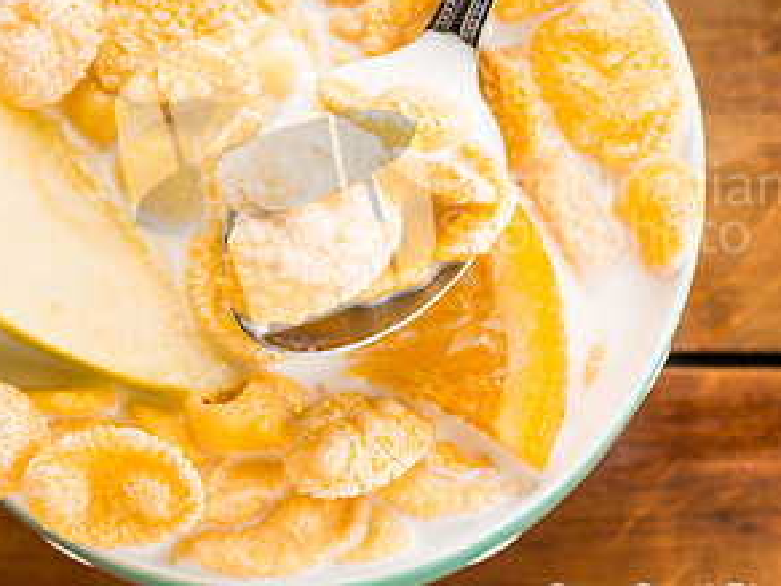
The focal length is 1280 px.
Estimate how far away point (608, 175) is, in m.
0.220
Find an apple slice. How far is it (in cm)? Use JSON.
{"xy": [14, 212], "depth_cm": 20.7}
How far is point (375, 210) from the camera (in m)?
0.196
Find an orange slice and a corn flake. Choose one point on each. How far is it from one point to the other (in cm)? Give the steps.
Orange slice: pixel (488, 349), depth ≈ 21.2 cm
Corn flake: pixel (279, 539), depth ≈ 20.6 cm
Difference across the image ≈ 4.5 cm
Depth difference = 21.2 - 20.6 = 0.6 cm
Distance = √(difference across the image² + depth difference²) = √(4.5² + 0.6²) = 4.5 cm
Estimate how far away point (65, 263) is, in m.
0.208
